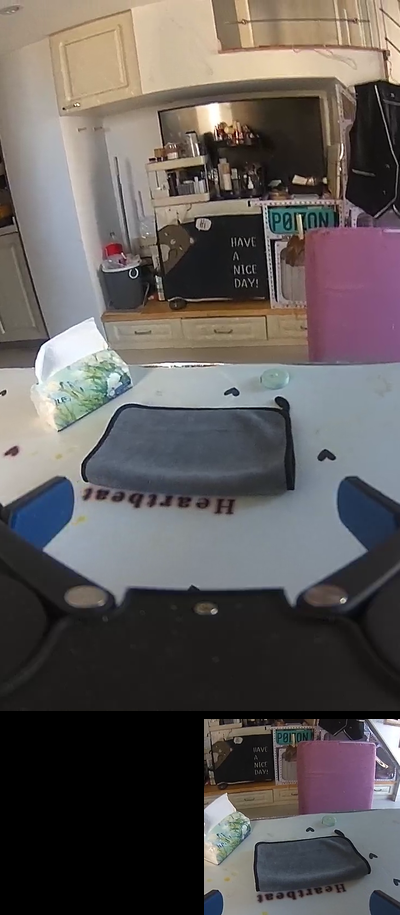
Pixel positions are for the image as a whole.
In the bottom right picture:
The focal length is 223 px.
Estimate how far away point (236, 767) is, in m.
2.106
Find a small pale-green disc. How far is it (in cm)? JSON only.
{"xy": [329, 820], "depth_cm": 78.6}
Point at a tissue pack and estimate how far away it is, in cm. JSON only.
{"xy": [222, 837], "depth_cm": 60.8}
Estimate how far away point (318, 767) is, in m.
1.894
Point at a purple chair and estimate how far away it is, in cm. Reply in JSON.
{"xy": [336, 776], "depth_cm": 196.9}
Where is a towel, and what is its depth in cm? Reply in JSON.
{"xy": [310, 862], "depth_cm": 61.3}
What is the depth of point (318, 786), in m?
1.978
